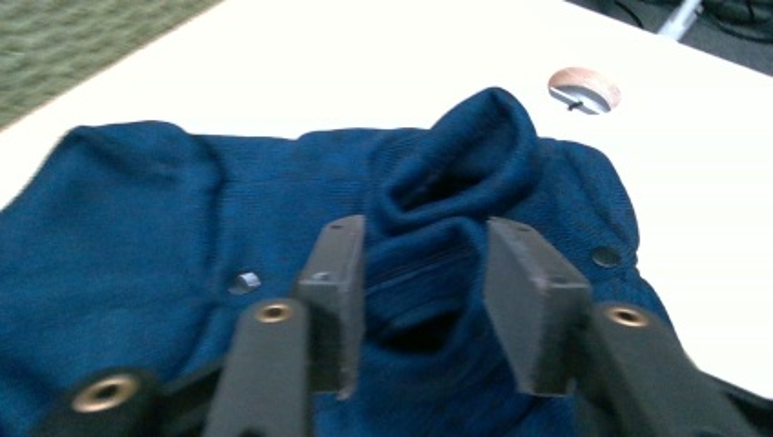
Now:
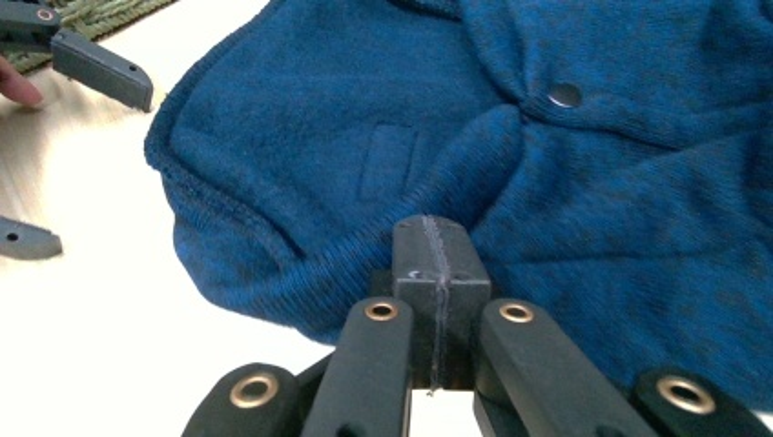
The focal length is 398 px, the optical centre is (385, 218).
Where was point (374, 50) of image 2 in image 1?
[137, 220]
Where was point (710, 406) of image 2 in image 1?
on the gripper
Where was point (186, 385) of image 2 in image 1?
out of view
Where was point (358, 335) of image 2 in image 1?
on the gripper
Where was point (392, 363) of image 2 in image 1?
on the gripper
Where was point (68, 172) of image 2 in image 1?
out of view
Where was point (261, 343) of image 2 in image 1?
out of view
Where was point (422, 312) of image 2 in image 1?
on the gripper
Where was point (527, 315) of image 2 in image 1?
on the gripper
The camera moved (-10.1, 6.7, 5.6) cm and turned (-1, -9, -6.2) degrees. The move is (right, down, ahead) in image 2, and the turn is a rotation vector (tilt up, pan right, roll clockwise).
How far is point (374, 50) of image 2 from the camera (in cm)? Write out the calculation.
Match in image 1: (137, 220)
Lens distortion: small
With the camera's turn undone = (137, 220) rotated by (1, 9, 6.2) degrees = (218, 192)
Shift in x = 218 - 374 = -156 px
Pixels from centre = 218 - 385 = -167 px
Depth = (focal length × move right - pixels from centre × move ahead) / shift = (398 × (-10.1) - (-167) × 5.6) / (-156) = (-4019.8 - (-935.2)) / (-156) = -3084.6 / (-156) = 19.8 cm
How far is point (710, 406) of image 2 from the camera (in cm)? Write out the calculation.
Match in image 1: it moves with the camera, so can't triangulate
Estimated depth ≈ 5.2 cm
